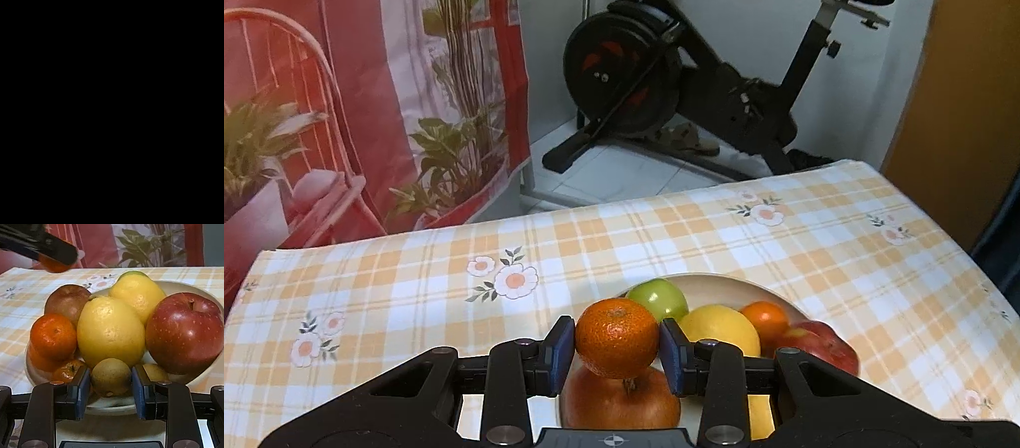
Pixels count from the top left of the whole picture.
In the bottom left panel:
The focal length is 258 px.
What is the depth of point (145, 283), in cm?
23.4
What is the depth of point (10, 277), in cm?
59.1
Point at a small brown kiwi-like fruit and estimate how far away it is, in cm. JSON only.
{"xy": [111, 377], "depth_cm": 14.0}
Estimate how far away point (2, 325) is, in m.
0.37
